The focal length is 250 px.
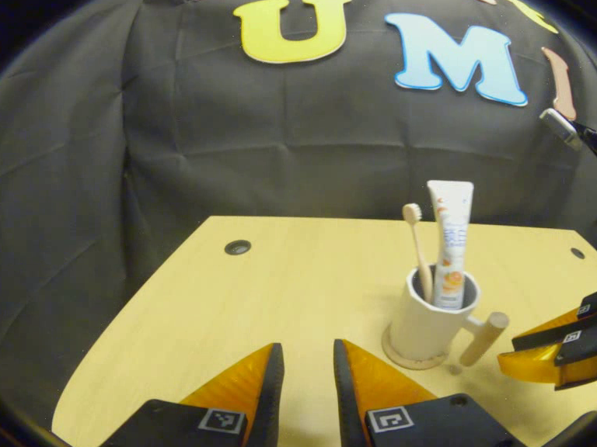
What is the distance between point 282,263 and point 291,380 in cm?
28.6

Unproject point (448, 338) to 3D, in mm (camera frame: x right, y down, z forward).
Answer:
(170, 145, 214)

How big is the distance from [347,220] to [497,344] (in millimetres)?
498

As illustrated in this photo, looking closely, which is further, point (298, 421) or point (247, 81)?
point (247, 81)

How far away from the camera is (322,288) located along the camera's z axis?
17.31 inches

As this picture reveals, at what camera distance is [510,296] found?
1.036 feet

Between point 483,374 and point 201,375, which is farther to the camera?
point 201,375

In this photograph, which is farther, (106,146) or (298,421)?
(106,146)

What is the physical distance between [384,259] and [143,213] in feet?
2.997

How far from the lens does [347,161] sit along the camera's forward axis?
641mm

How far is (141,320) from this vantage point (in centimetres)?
36.4

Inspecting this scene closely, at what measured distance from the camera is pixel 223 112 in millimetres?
631

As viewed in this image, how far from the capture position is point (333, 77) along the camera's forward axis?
533 millimetres

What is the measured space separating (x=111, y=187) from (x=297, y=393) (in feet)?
3.148

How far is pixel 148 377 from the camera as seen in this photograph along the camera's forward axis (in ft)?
0.836

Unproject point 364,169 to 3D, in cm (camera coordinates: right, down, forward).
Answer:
(17.8, -16.8, 64.2)

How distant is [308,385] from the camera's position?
26.0 centimetres

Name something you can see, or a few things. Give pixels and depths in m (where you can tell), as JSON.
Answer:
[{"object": "white toothpaste tube", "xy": [452, 244], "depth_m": 0.199}, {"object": "round tan coaster", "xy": [406, 362], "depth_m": 0.246}, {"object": "light wooden table", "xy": [238, 319], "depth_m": 0.385}, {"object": "white faceted cup", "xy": [428, 326], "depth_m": 0.211}, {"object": "toothbrush", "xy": [417, 247]}]
